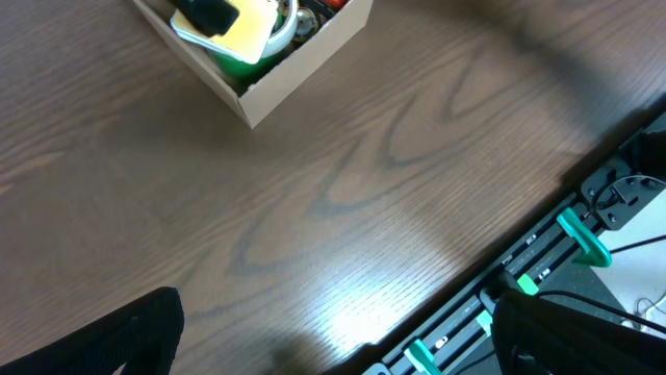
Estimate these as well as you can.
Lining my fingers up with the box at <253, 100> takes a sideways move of 7.9cm left.
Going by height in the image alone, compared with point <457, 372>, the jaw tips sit higher.
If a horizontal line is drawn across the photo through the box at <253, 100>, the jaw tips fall below it.
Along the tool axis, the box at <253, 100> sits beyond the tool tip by 26.0cm.
